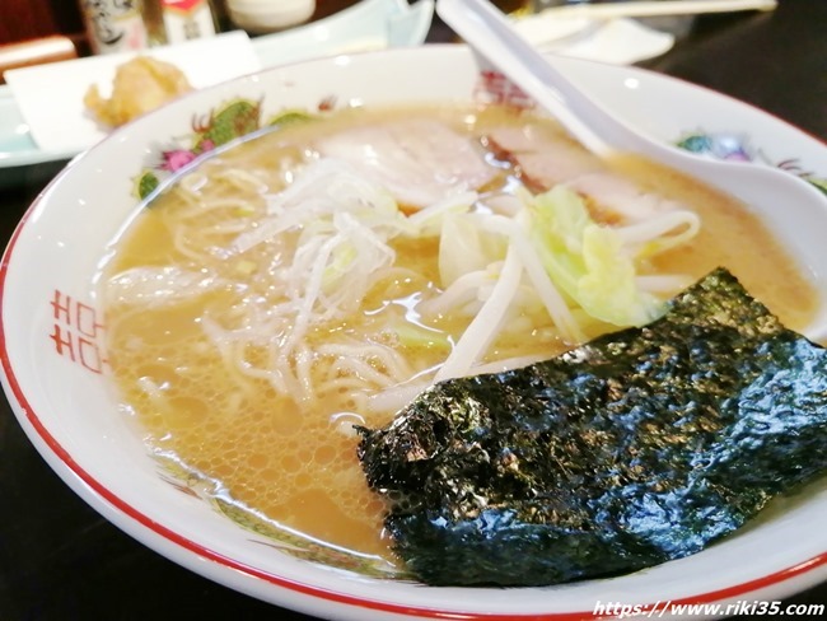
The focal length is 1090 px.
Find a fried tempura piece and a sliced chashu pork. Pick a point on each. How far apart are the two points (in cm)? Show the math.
Fried tempura piece: pixel (136, 90), depth ≈ 39.9 cm
Sliced chashu pork: pixel (574, 171), depth ≈ 36.8 cm
Difference across the image ≈ 15.9 cm
Depth difference = 39.9 - 36.8 = 3.1 cm
Straight-line distance = √(difference across the image² + depth difference²) = √(15.9² + 3.1²) = 16.2 cm
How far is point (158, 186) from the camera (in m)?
0.35
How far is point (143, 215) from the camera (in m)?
0.34
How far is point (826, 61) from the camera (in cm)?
51.4
